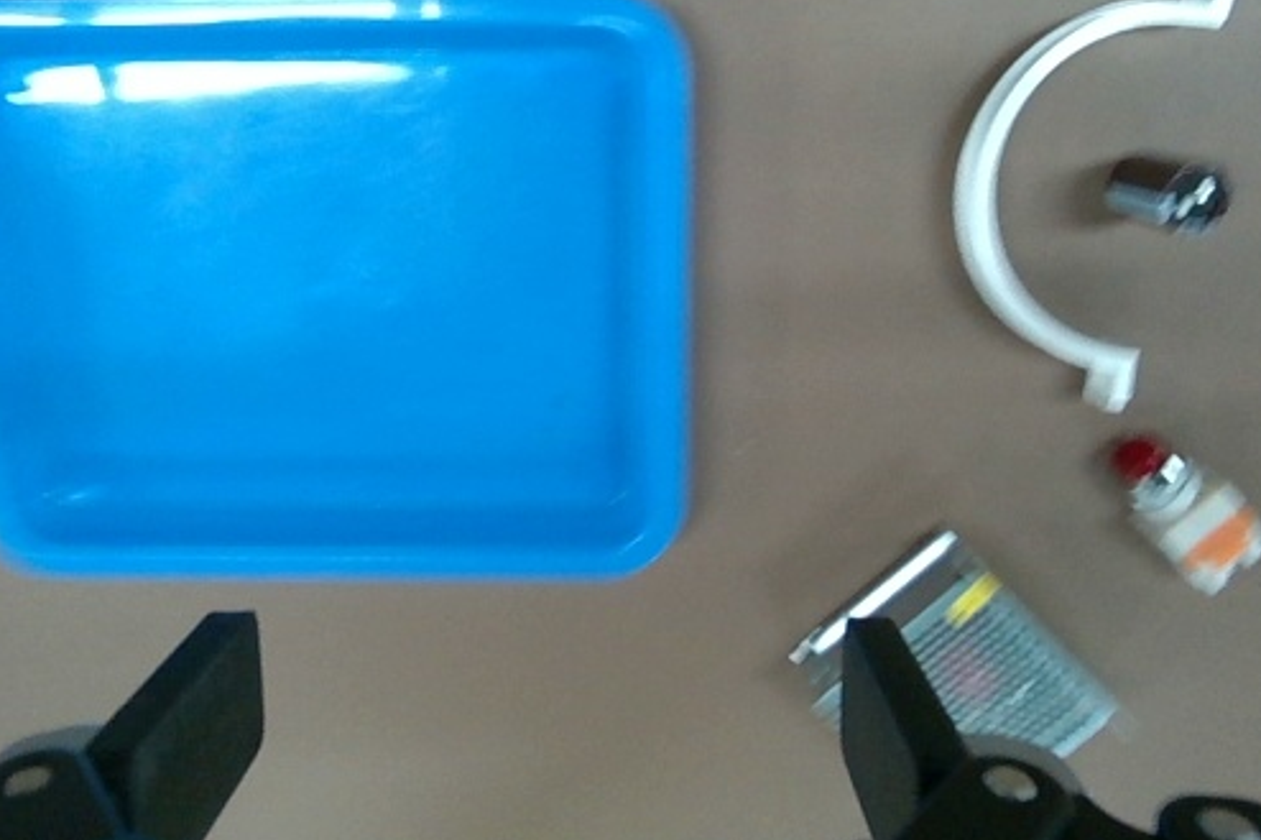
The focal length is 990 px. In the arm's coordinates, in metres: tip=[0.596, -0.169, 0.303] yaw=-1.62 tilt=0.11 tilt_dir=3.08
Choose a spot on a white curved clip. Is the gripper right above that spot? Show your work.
White curved clip: pixel (1203, 6)
Spot straight below the gripper: (591, 302)
Offset right in the image ≈ 0.260 m
Offset up in the image ≈ 0.126 m
Image right, in the arm's axes = (cos(yaw), sin(yaw)) = (cos(-1.62), sin(-1.62)) = (-0.049, -0.999)
Image up, in the arm's axes = (-sin(yaw), cos(yaw)) = (0.999, -0.049)
Move = offset right × image right + offset up × image up = 0.260 × (-0.049, -0.999) + 0.126 × (0.999, -0.049) = (0.113, -0.266) m
New position = tip + move = (0.596, -0.169) + (0.113, -0.266) = (0.709, -0.435) m
Distance to move = √(0.113² + (-0.266)²) = 0.289 m
Lined up (within 0.02 m)? 0.289 ≥ 0.02, so no
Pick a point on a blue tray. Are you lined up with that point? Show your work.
Blue tray: pixel (312, 279)
Spot straight below the gripper: (591, 302)
Offset right in the image ≈ -0.129 m
Offset up in the image ≈ 0.014 m
Image right, in the arm's axes = (cos(yaw), sin(yaw)) = (cos(-1.62), sin(-1.62)) = (-0.049, -0.999)
Image up, in the arm's axes = (-sin(yaw), cos(yaw)) = (0.999, -0.049)
Move = offset right × image right + offset up × image up = -0.129 × (-0.049, -0.999) + 0.014 × (0.999, -0.049) = (0.020, 0.128) m
New position = tip + move = (0.596, -0.169) + (0.020, 0.128) = (0.616, -0.041) m
Distance to move = √(0.020² + 0.128²) = 0.130 m
Lined up (within 0.02 m)? 0.130 ≥ 0.02, so no
